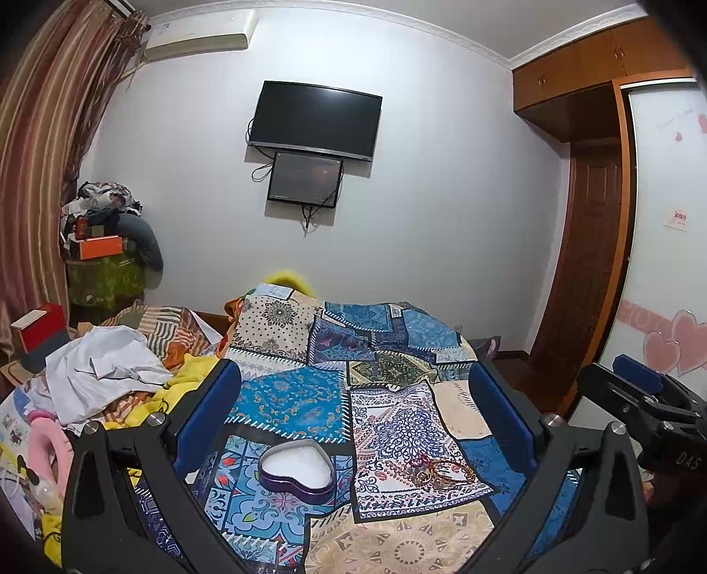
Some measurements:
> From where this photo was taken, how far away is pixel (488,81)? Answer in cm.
146.0 centimetres from the camera.
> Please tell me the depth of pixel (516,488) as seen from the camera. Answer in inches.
About 9.0 inches from the camera.
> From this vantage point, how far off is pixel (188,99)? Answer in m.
1.218 metres from the camera.
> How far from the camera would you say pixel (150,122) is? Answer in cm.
Somewhere near 120.0 centimetres.
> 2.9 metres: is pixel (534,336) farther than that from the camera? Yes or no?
No.
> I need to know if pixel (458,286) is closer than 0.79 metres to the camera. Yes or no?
No.
